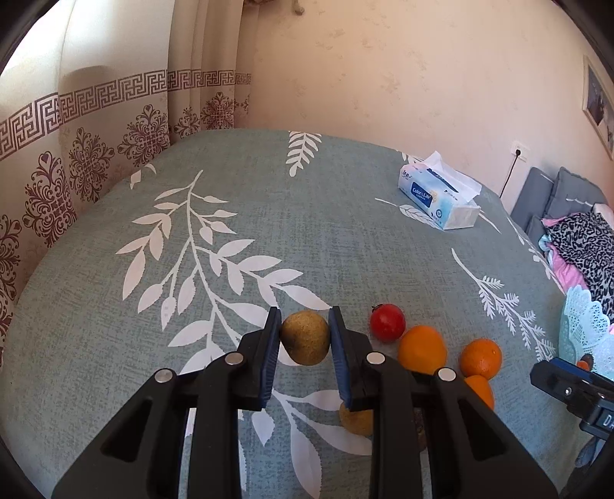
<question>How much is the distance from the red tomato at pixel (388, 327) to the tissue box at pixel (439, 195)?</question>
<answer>about 22.8 centimetres</answer>
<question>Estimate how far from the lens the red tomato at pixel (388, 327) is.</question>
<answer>about 15.8 centimetres</answer>
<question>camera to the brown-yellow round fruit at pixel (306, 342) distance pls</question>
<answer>about 10.5 centimetres</answer>
